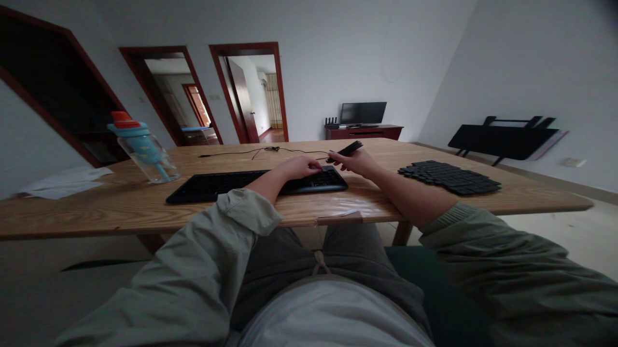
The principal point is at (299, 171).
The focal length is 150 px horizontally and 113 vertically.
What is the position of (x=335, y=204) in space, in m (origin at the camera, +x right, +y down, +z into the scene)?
(0.076, 0.092, 0.315)

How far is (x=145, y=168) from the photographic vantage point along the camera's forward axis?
407mm

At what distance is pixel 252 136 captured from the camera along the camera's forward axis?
9.812ft

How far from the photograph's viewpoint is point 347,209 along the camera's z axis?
0.979 ft

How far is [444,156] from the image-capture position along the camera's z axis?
0.59 meters

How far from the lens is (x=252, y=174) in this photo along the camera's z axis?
434 mm

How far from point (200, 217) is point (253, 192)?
8.7cm

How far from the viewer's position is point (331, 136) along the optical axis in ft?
8.19

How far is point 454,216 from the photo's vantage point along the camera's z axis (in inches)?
8.40

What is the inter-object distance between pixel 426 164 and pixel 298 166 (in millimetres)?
423

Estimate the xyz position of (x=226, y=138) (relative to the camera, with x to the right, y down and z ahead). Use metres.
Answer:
(-1.309, -0.791, 2.697)

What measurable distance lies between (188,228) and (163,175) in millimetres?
383

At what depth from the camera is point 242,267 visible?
7.75 inches

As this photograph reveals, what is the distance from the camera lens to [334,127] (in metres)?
2.46

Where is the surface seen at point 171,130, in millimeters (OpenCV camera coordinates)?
(-2258, -952, 2632)

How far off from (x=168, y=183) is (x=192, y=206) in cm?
20.6
